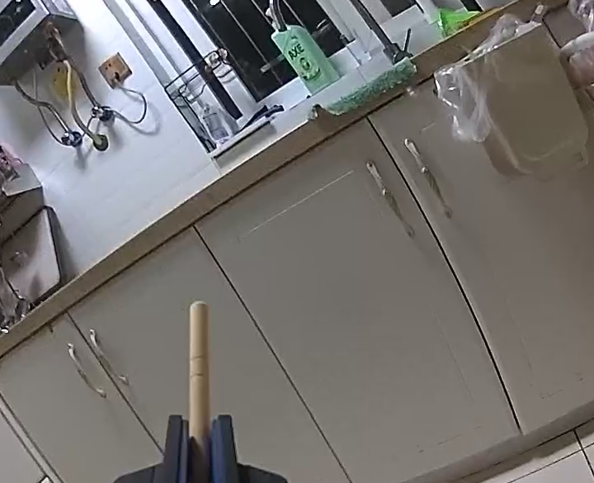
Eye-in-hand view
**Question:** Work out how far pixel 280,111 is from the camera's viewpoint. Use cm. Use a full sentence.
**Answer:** Along the camera's viewing axis, pixel 280,111 is 146.1cm out.

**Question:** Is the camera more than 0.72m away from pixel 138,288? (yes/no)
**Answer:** Yes

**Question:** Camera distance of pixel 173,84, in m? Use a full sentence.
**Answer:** The range from the camera to pixel 173,84 is 1.539m.

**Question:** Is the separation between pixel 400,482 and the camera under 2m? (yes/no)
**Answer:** Yes

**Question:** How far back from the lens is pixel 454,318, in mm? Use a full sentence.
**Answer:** Pixel 454,318 lies at roughly 885mm from the camera.

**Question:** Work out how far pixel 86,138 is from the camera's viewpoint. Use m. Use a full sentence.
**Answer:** The range from the camera to pixel 86,138 is 1.575m.

